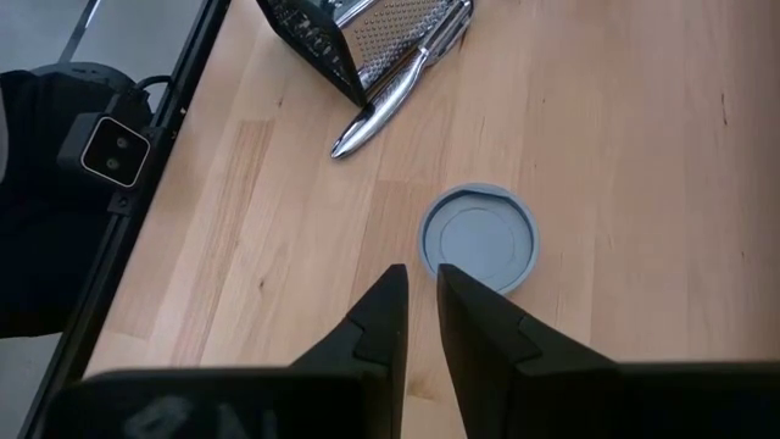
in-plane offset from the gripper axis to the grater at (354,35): Left: 3.3 cm, then up: 7.6 cm.
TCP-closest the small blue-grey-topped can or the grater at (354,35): The small blue-grey-topped can.
